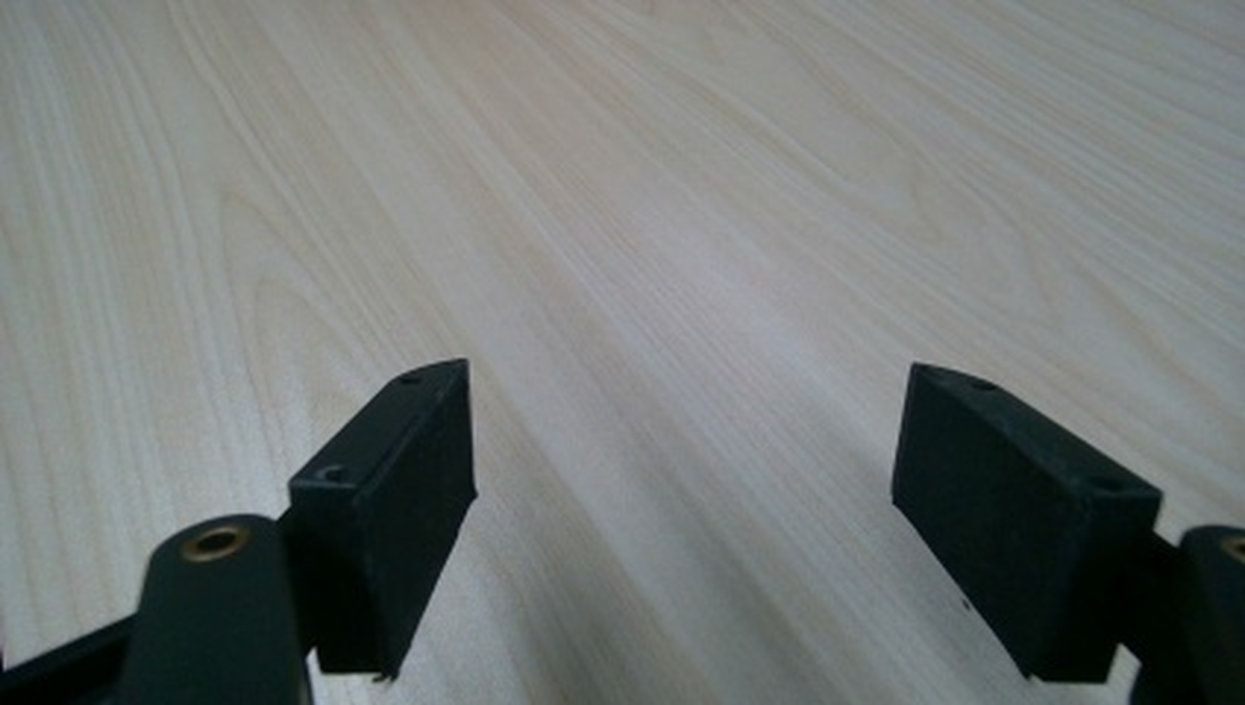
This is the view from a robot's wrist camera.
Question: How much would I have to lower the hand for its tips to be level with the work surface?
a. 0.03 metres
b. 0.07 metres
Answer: a

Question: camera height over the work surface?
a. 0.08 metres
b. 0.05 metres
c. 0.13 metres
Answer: c

